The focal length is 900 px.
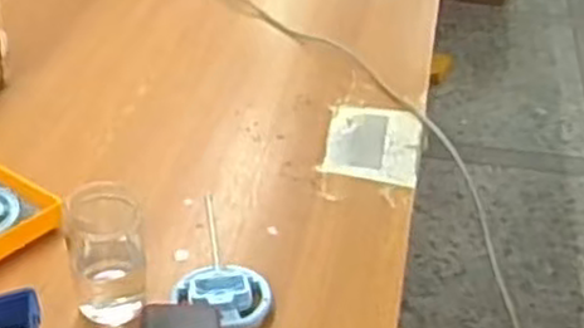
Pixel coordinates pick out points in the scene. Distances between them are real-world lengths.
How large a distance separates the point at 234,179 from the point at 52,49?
43.7 centimetres

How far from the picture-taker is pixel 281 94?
1251 millimetres

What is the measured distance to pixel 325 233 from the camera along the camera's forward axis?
1014 millimetres

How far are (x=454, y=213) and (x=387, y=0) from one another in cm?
74.3

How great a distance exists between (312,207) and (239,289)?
0.188 m

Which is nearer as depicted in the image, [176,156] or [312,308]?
[312,308]

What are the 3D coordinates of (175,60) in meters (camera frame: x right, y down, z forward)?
(-0.171, -0.151, 1.328)

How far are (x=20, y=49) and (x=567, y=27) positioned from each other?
167.7 cm

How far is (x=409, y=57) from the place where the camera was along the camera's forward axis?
1327mm

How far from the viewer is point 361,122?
1.191 metres

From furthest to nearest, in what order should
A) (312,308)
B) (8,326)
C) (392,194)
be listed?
1. (392,194)
2. (312,308)
3. (8,326)

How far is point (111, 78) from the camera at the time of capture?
1.291 metres

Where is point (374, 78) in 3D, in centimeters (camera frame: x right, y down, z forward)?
(11.6, -12.0, 127.8)

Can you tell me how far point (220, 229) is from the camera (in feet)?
3.353

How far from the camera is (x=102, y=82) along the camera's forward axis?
1.286 meters

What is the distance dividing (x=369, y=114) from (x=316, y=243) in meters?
0.266

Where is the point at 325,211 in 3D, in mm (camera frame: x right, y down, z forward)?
(39, 56, 1045)

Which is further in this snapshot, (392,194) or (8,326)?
(392,194)

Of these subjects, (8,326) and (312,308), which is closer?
(8,326)

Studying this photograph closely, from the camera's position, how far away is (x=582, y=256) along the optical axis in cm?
191.5

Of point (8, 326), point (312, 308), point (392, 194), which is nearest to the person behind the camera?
point (8, 326)

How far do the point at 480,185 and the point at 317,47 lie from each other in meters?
0.917

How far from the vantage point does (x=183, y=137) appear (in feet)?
3.838
